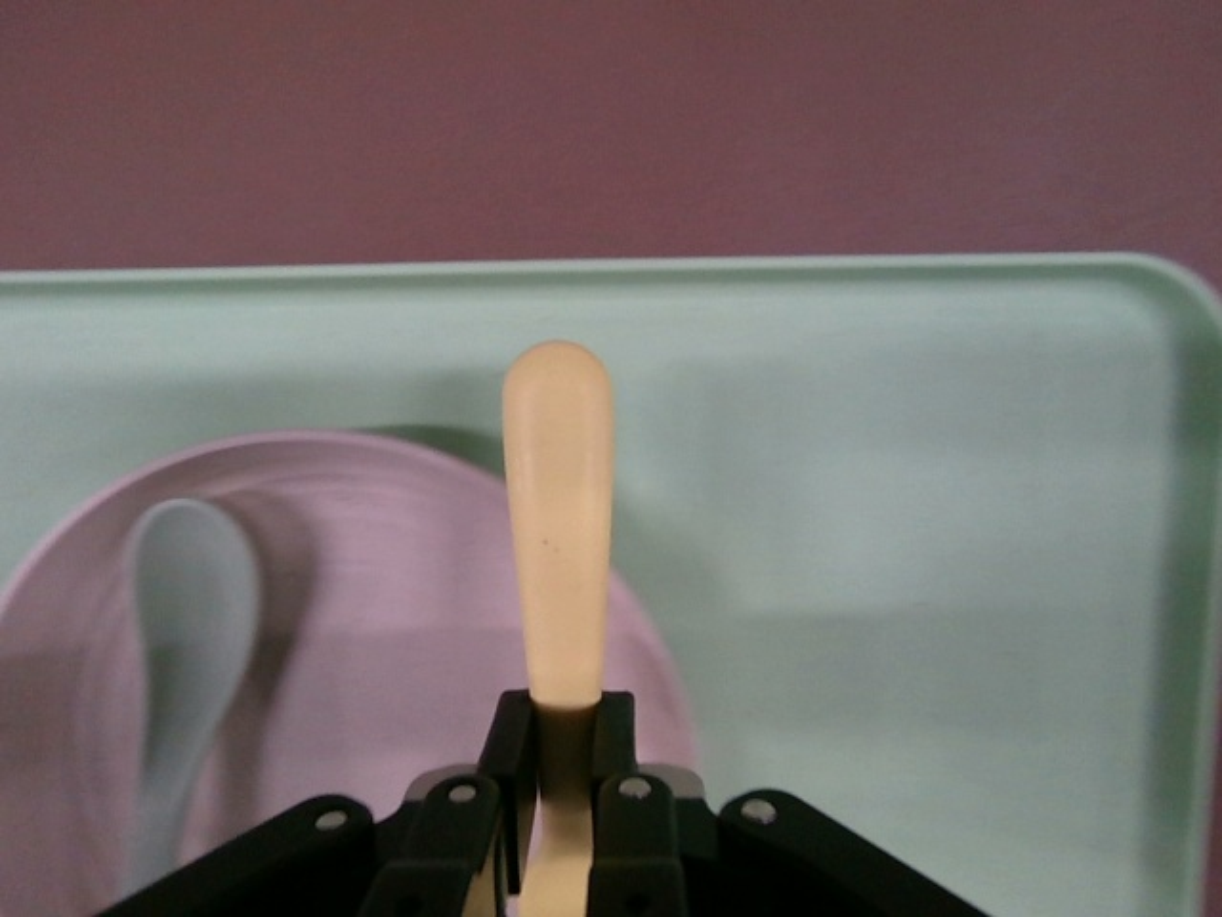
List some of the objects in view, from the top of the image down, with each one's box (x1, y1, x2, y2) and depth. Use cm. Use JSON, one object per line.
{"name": "light green tray", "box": [0, 256, 1222, 917], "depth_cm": 20.9}
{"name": "pink plate", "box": [0, 432, 695, 917], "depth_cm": 21.3}
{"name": "gray spoon", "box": [122, 499, 262, 896], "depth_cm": 20.3}

